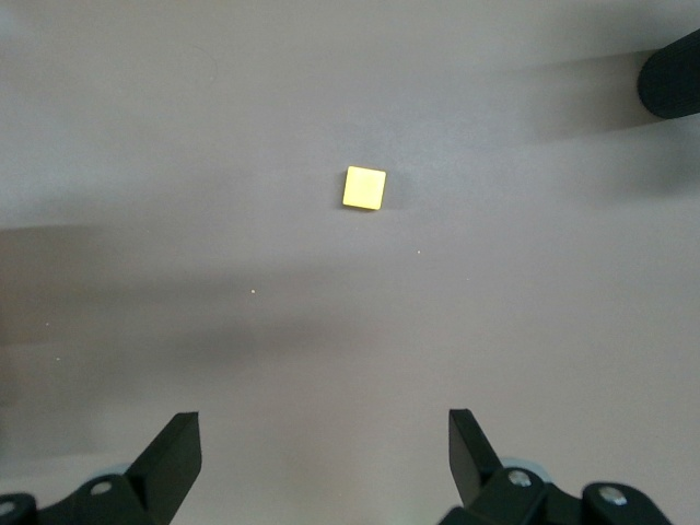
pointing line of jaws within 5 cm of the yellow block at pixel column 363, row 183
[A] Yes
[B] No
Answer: [B]
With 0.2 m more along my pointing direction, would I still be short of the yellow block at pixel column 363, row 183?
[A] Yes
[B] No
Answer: [A]
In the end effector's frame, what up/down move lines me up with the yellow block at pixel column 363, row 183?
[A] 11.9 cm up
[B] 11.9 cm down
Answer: [A]
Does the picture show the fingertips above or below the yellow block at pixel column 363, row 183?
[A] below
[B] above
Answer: [A]
